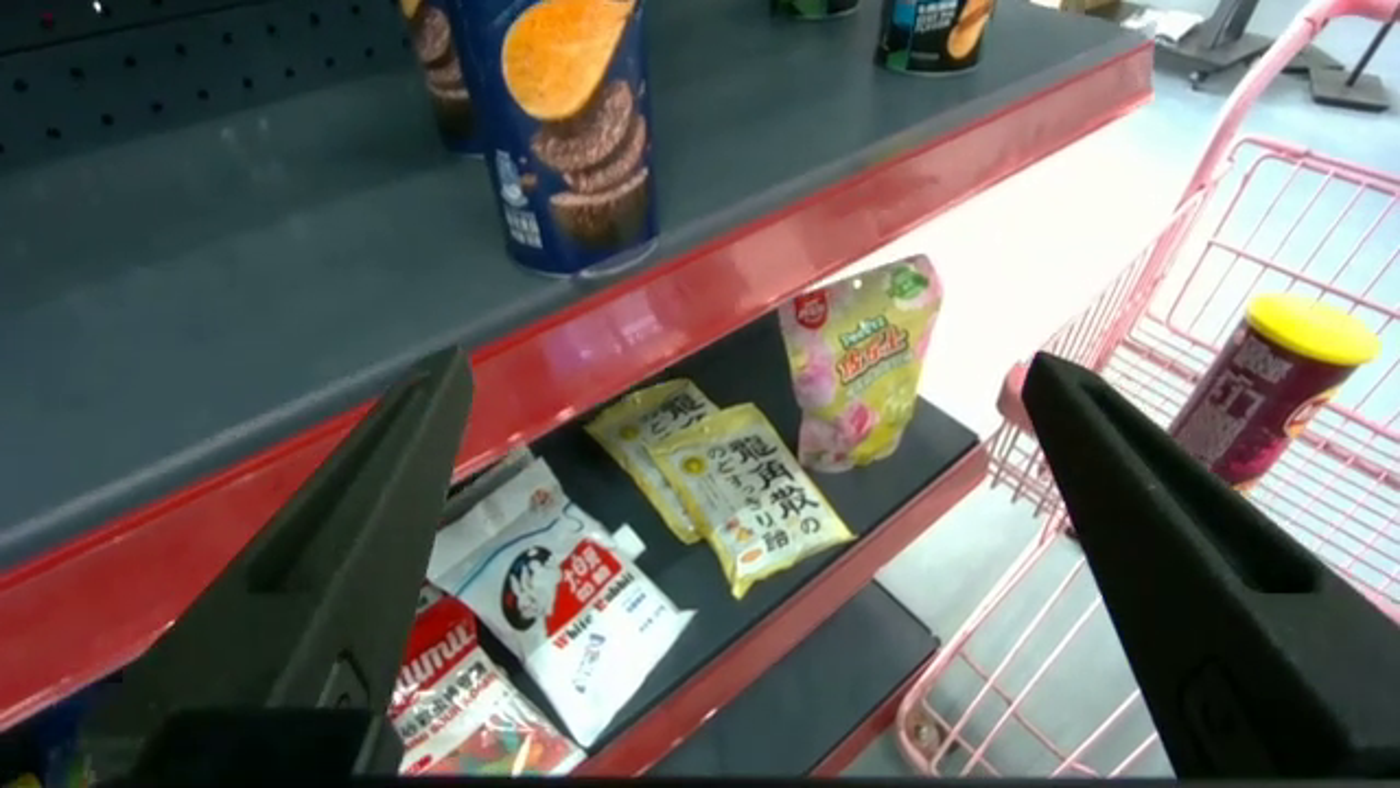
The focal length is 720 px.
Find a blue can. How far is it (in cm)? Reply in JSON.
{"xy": [556, 47], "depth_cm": 23.4}
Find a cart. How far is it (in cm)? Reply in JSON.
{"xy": [1285, 219], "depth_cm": 210.3}
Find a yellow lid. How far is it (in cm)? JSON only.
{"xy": [1300, 325], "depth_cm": 45.2}
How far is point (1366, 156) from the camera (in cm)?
244.2
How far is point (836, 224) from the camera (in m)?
0.352
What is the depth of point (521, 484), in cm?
66.9
